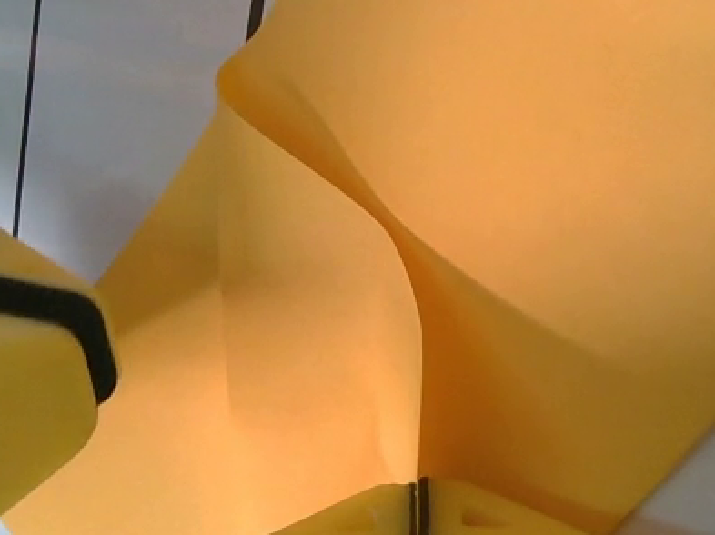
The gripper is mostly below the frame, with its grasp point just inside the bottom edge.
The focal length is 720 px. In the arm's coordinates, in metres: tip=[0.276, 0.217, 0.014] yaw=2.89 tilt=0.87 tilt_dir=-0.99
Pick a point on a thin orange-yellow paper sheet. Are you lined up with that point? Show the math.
Thin orange-yellow paper sheet: at (594, 88)
Where the gripper would land if it went straight down: (446, 515)
Offset right in the image ≈ 0.025 m
Offset up in the image ≈ 0.053 m
Image right, in the arm's axes = (cos(yaw), sin(yaw)) = (cos(2.89), sin(2.89)) = (-0.969, 0.249)
Image up, in the arm's axes = (-sin(yaw), cos(yaw)) = (-0.249, -0.969)
Move = offset right * image right + offset up * image up = 0.025 * (-0.969, 0.249) + 0.053 * (-0.249, -0.969) = (-0.037, -0.045) m
New position = tip + move = (0.276, 0.217) + (-0.037, -0.045) = (0.239, 0.172) m
Length of the move = sqrt((-0.037)^2 + (-0.045)^2) = 0.058 m
Lined up (within 0.02 m)? 0.058 >= 0.02, so no
